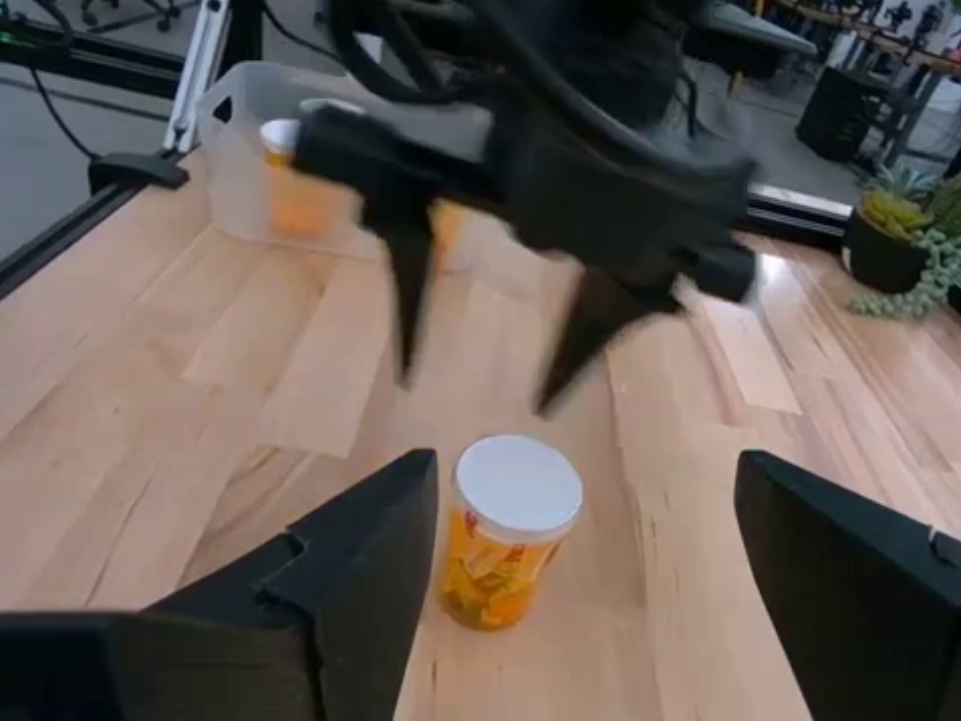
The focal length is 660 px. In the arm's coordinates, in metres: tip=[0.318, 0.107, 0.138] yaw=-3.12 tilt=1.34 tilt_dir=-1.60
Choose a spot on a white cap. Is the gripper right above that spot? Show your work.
White cap: at (506, 530)
Going straight down, the gripper lands: below the image
Error right in the image ≈ 0.000 m
Error up in the image ≈ 0.068 m
Image right, in the arm's axes = (cos(yaw), sin(yaw)) = (cos(-3.12), sin(-3.12)) = (-1.000, -0.022)
Image up, in the arm's axes = (-sin(yaw), cos(yaw)) = (0.022, -1.000)
Move = error right * image right + error up * image up = 0.000 * (-1.000, -0.022) + 0.068 * (0.022, -1.000) = (0.001, -0.068) m
New position = tip + move = (0.318, 0.107) + (0.001, -0.068) = (0.319, 0.039) m
Distance to move = sqrt(0.001^2 + (-0.068)^2) = 0.068 m
Lined up (within 0.02 m)? 0.068 >= 0.02, so no
